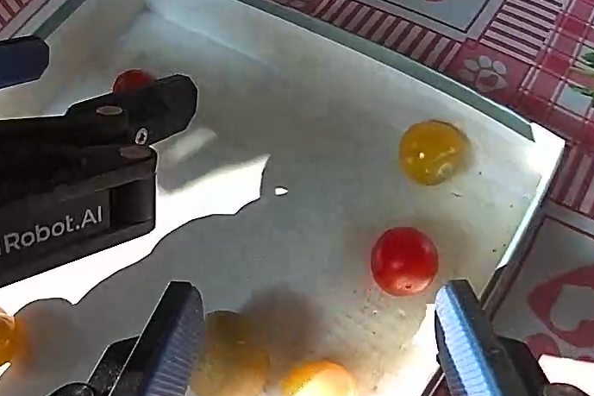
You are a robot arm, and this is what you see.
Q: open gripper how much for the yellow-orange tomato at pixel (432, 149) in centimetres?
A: 2.3cm
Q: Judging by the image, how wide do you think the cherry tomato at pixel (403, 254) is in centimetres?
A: 2.1cm
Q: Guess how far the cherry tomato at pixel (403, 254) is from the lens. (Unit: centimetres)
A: 15.5cm
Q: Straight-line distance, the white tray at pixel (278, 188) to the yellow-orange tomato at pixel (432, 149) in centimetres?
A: 5.6cm
